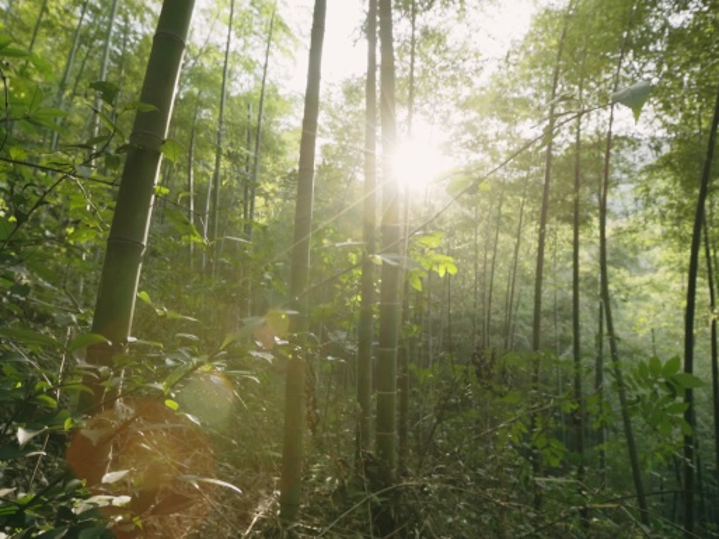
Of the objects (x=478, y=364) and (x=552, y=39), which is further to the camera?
(x=552, y=39)

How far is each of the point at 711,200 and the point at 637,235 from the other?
80.7 inches

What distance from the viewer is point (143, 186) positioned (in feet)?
2.38

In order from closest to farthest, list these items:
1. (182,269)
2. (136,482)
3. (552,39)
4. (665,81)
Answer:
(136,482) < (182,269) < (665,81) < (552,39)

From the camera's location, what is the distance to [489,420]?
5.34 metres

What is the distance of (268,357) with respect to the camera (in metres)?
0.68

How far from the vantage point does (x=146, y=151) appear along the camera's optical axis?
72 cm

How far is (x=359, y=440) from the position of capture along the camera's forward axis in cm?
243

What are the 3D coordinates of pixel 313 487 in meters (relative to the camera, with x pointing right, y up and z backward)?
(-0.28, -1.29, -2.61)

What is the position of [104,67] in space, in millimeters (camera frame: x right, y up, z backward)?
(-3524, 2786, -5867)

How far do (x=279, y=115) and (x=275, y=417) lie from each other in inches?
304

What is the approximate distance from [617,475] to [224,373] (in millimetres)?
14307

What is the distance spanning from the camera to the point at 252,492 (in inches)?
94.8

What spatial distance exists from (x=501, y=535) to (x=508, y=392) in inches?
36.1

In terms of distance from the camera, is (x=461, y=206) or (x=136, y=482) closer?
(x=136, y=482)

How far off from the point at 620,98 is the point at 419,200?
743 cm

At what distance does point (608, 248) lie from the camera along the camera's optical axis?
16697 mm

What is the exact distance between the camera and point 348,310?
3.25m

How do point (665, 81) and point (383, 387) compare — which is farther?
point (665, 81)

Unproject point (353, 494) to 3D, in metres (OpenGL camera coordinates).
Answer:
(-0.03, -0.97, -1.92)

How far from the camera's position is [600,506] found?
1543 mm

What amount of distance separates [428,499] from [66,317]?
1945 mm

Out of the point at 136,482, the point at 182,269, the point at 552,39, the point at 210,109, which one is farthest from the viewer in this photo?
the point at 210,109
